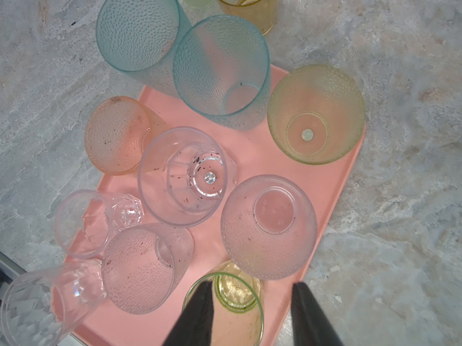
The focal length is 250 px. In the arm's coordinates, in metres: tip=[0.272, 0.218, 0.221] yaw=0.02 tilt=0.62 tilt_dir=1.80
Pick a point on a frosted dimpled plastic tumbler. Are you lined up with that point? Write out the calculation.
Frosted dimpled plastic tumbler: pixel (141, 25)
Spot straight below the gripper: (270, 239)
Error right in the picture ≈ -0.107 m
Error up in the picture ≈ 0.167 m
Picture right, in the arm's axes = (cos(yaw), sin(yaw)) = (cos(0.02), sin(0.02)) = (1.000, 0.020)
Picture up, in the arm's axes = (-sin(yaw), cos(yaw)) = (-0.020, 1.000)
Move = error right · picture right + error up · picture up = -0.107 · (1.000, 0.020) + 0.167 · (-0.020, 1.000) = (-0.110, 0.165) m
Target = tip + move = (0.272, 0.218) + (-0.110, 0.165) = (0.162, 0.383) m
Length of the move = √((-0.110)² + 0.165²) = 0.198 m
Lined up (within 0.02 m)? 0.198 ≥ 0.02, so no
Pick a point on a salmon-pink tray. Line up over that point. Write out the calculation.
Salmon-pink tray: pixel (126, 337)
Spot straight below the gripper: (270, 239)
Error right in the picture ≈ -0.184 m
Error up in the picture ≈ -0.132 m
Picture right, in the arm's axes = (cos(yaw), sin(yaw)) = (cos(0.02), sin(0.02)) = (1.000, 0.020)
Picture up, in the arm's axes = (-sin(yaw), cos(yaw)) = (-0.020, 1.000)
Move = error right · picture right + error up · picture up = -0.184 · (1.000, 0.020) + (-0.132) · (-0.020, 1.000) = (-0.181, -0.136) m
Target = tip + move = (0.272, 0.218) + (-0.181, -0.136) = (0.091, 0.082) m
Length of the move = √((-0.181)² + (-0.136)²) = 0.226 m
Lined up to begin with (within 0.02 m)? 0.226 ≥ 0.02, so no
